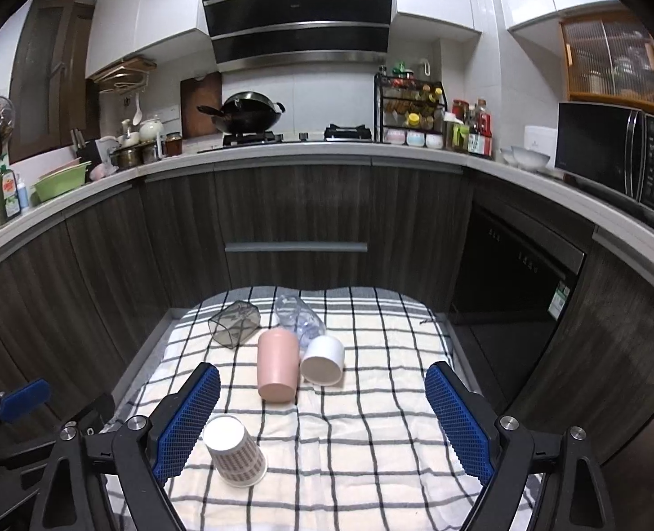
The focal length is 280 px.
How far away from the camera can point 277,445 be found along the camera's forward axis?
1.040 ft

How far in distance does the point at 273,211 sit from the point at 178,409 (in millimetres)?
1004

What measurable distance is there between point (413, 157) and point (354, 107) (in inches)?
25.88

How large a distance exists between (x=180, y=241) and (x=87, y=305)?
508 mm

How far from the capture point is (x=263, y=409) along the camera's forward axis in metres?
0.377

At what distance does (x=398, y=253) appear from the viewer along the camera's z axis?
1093 millimetres

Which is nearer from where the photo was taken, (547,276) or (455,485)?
(455,485)

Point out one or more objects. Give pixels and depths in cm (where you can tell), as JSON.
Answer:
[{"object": "spice rack", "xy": [413, 106], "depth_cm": 116.9}, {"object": "microwave", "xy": [610, 151]}, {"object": "cloth-covered table", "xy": [363, 429], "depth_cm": 34.5}, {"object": "wok", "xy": [246, 114], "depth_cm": 101.2}]

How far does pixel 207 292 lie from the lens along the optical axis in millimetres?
1209

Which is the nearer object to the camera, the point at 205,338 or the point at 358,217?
the point at 205,338

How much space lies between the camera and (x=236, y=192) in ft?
3.286

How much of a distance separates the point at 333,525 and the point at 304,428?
0.505ft

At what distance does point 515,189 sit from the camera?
0.647 meters

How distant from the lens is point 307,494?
253 mm

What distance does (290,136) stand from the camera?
1279 millimetres

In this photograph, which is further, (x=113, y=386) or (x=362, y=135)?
(x=362, y=135)

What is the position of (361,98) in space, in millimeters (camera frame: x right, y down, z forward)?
(188, -913, 1299)

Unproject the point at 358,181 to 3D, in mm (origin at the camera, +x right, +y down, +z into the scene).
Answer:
(112, -306, 972)
